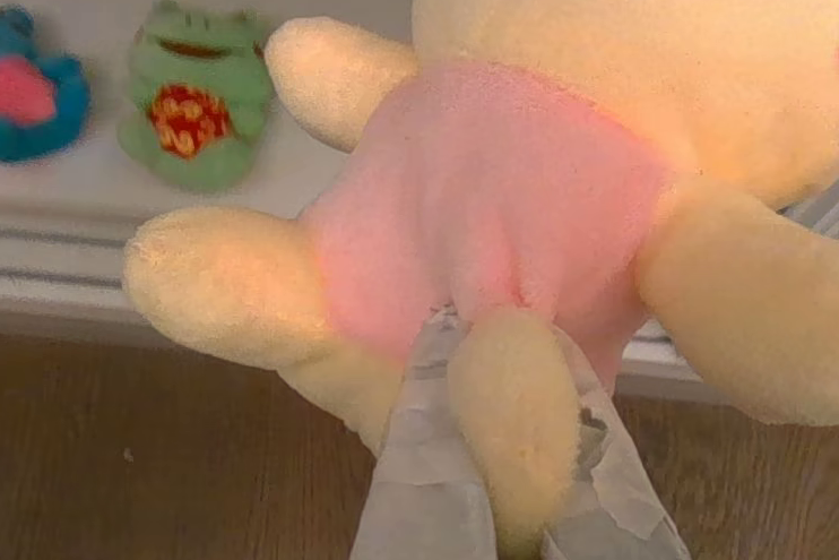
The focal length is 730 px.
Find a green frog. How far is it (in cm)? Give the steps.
Location: (199, 84)
Edge pixels: (184, 187), (210, 13)
Span in the image = sqrt((210 - 184)**2 + (187 - 13)**2) = 176 px
Real span ~ 15.6 cm
Depth = focal length * real span / span in the image = 730 * 15.6 / 176 = 64.7 cm
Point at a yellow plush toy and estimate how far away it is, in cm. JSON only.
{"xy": [616, 106], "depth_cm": 12.3}
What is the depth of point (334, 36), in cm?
16.5
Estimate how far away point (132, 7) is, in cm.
73.0
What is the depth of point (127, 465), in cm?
66.4
